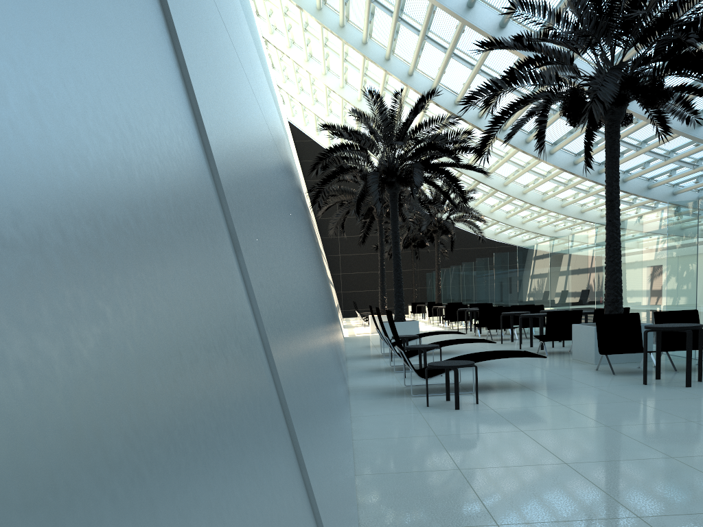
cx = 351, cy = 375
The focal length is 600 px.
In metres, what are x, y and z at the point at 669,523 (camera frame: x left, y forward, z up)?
(-1.78, 3.36, -0.83)

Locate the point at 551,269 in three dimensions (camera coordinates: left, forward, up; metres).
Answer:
(-5.21, 15.60, 2.75)

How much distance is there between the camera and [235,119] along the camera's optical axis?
2.90 m

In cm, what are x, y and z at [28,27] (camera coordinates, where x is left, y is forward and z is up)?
(40, 74, 43)

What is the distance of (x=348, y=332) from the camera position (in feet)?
77.1

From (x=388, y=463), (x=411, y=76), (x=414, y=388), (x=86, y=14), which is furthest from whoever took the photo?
(x=411, y=76)

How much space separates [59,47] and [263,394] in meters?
1.00

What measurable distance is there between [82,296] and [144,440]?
7.4 inches

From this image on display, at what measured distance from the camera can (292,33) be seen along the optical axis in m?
25.9

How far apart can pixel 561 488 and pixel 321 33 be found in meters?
23.2

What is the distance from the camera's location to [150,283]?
94 centimetres

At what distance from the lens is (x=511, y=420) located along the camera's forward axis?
20.4 feet

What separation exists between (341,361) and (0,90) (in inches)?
341

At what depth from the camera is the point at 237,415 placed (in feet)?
4.21

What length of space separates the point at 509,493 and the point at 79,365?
146 inches

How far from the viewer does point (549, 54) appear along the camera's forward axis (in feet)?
32.4

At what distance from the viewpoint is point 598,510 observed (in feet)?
11.8

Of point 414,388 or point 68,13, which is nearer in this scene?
point 68,13

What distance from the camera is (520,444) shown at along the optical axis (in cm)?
524

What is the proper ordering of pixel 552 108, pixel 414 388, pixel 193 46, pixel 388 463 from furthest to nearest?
pixel 552 108, pixel 414 388, pixel 388 463, pixel 193 46

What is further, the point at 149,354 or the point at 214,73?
the point at 214,73

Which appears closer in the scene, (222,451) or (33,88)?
(33,88)

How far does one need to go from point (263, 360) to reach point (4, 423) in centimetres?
137
